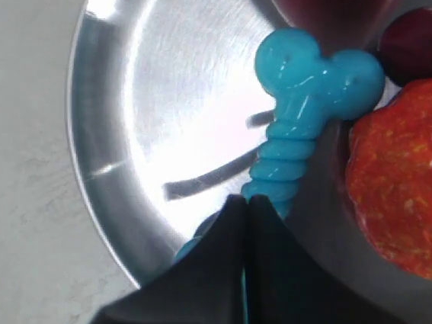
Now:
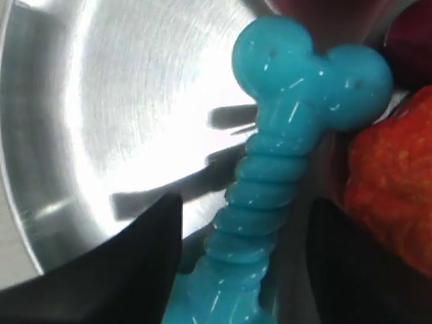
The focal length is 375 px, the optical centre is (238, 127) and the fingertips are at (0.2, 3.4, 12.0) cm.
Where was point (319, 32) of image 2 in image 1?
[327, 40]
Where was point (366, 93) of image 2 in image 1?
[363, 88]
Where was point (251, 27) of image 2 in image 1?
[270, 37]
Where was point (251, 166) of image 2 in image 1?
[270, 147]
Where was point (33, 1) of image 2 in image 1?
[100, 14]
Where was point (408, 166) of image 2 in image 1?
[393, 142]
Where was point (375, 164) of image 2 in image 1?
[368, 142]
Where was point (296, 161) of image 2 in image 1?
[307, 143]
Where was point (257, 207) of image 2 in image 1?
[275, 179]
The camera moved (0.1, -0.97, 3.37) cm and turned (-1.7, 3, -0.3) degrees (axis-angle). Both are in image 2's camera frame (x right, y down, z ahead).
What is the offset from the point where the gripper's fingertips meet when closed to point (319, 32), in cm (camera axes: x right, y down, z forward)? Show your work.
In image 1: (327, 40)
Lens distortion: small, but there's too little parallax to triangulate reliably
Depth by eye ≈ 14.9 cm
Right of the camera = (x - centre x) * depth / focal length = (319 - 238) * 14.9 / 375 = 3.2 cm
Down from the camera = (y - centre y) * depth / focal length = (32 - 127) * 14.9 / 375 = -3.8 cm
Offset = (right, down, depth) - fingertips = (3.2, -3.8, 14.9) - (0.2, 3.4, 12.0) = (3.0, -7.2, 2.9) cm
Between the fingers? no
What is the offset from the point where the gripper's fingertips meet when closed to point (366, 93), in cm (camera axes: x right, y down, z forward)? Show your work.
In image 1: (363, 88)
Lens distortion: small
Without the rotation = (363, 88) rotated by (1.7, -3, 0.3) degrees = (342, 78)
Parallax in x = 342 - 366 = -24 px
Pixels from centre = 342 - 238 = 104 px
Depth = (focal length * move right - pixels from centre * move ahead) / parallax = (375 * 0.1 - 104 * 3.37) / (-24) = (37.5 - 350.48) / (-24) = -312.98 / (-24) = 13.0 cm
Right of the camera = (x - centre x) * depth / focal length = (366 - 238) * 13.0 / 375 = 4.4 cm
Down from the camera = (y - centre y) * depth / focal length = (93 - 127) * 13.0 / 375 = -1.2 cm
Offset = (right, down, depth) - fingertips = (4.4, -1.2, 13.0) - (0.2, 3.4, 12.0) = (4.2, -4.6, 1.0) cm
Between the fingers? no
